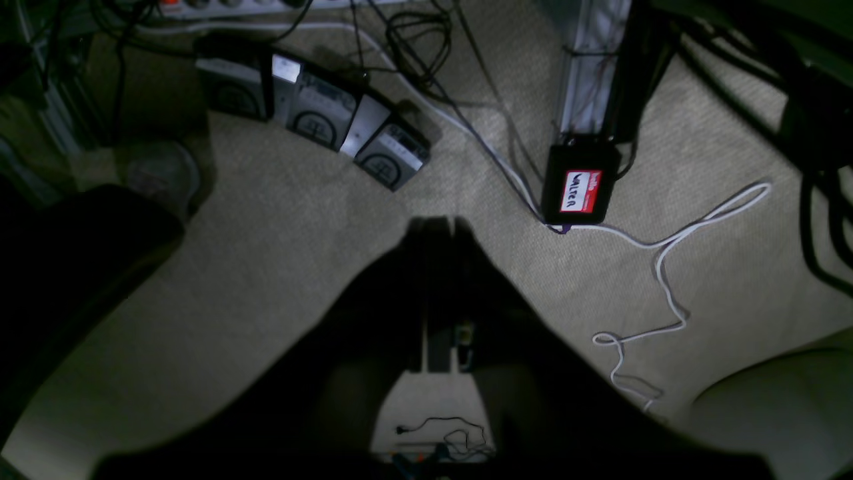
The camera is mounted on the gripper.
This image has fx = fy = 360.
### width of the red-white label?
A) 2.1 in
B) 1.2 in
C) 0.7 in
A)

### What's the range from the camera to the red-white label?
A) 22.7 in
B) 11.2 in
A)

